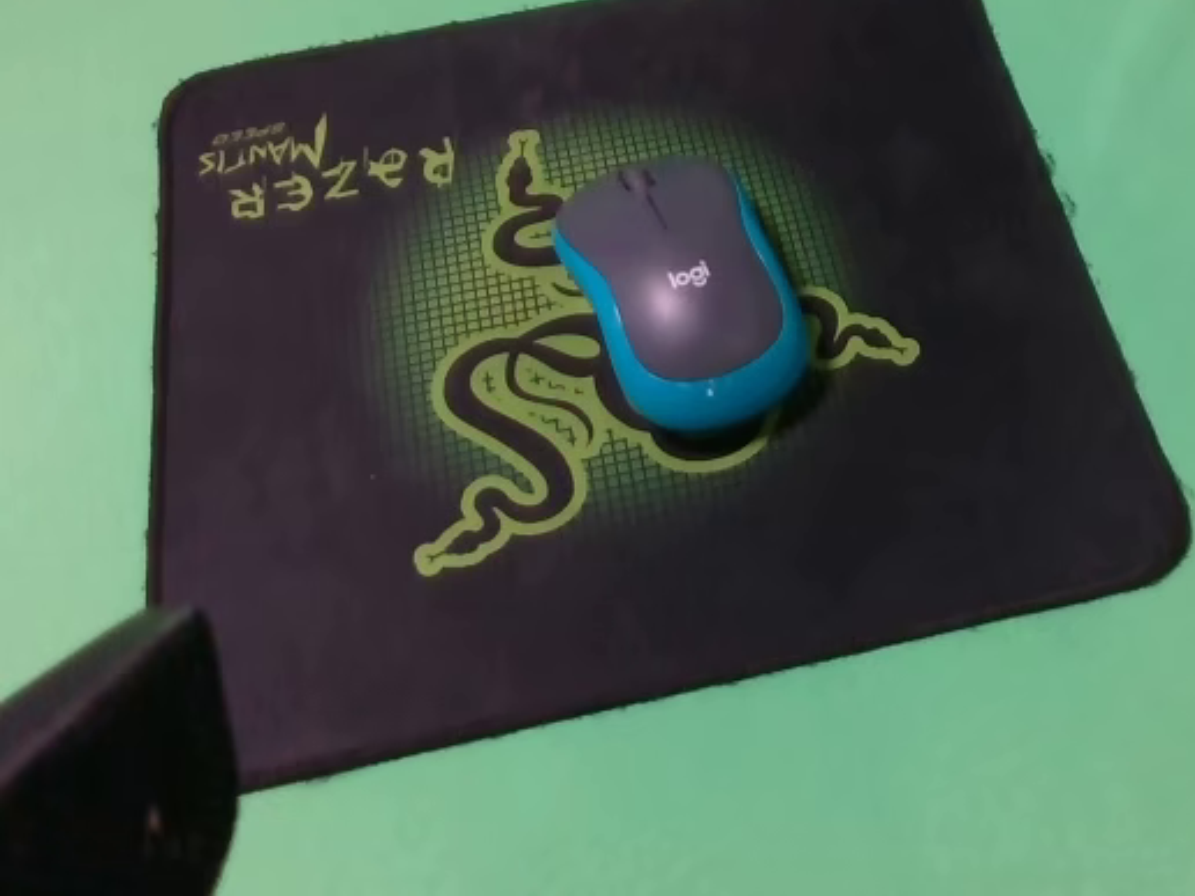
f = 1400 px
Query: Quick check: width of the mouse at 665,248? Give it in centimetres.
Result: Close to 5.1 cm.
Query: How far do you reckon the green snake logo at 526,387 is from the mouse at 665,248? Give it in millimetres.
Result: I get 58 mm.
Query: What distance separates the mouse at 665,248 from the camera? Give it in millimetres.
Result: The mouse at 665,248 sits about 371 mm away.
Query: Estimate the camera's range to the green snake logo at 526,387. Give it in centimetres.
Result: Looks like 39.1 cm.
